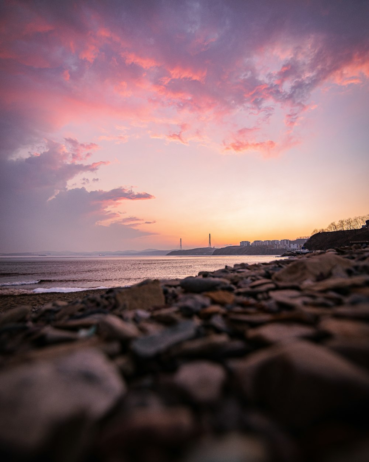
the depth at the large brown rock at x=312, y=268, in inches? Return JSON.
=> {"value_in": 26.4}
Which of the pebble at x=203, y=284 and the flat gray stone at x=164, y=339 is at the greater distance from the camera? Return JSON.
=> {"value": "pebble"}
